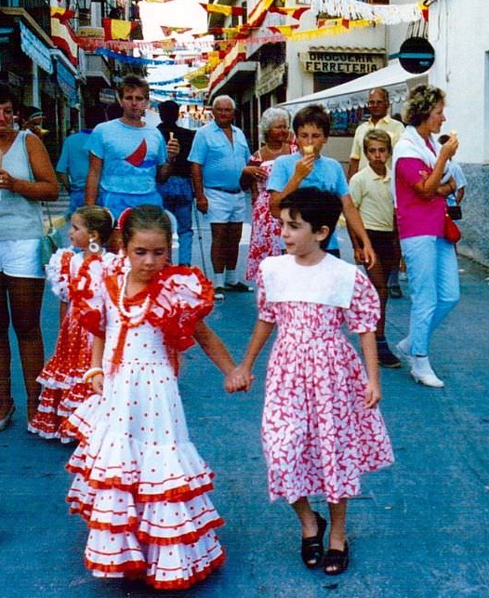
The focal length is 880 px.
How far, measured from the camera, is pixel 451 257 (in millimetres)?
5260

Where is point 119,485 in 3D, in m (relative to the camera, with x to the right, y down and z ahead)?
(-0.40, 0.60, 2.83)

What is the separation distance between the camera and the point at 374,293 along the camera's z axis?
9.95 feet

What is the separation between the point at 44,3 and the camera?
2175cm

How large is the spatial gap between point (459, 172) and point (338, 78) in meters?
19.2

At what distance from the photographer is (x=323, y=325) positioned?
3012 millimetres

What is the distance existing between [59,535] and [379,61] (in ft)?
71.3

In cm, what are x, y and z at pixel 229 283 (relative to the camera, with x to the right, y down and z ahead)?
(-15, -15, 844)

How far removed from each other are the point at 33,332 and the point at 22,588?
5.92ft

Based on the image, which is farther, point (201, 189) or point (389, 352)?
point (201, 189)

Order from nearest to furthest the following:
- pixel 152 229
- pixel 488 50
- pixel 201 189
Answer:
1. pixel 152 229
2. pixel 201 189
3. pixel 488 50

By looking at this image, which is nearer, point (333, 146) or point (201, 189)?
point (201, 189)

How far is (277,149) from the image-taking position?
7054 millimetres

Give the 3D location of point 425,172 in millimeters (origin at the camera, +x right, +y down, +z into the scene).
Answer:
(1046, -732, 5105)

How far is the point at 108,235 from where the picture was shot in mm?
4253

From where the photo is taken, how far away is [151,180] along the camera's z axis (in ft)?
17.8

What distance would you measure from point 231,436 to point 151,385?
157cm

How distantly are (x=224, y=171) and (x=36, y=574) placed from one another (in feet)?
17.0

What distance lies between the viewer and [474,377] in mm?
5502

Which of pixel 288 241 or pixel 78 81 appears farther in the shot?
pixel 78 81

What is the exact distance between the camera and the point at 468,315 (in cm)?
739

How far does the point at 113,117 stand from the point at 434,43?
24.1ft

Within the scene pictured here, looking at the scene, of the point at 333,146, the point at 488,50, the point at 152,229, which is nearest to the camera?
the point at 152,229
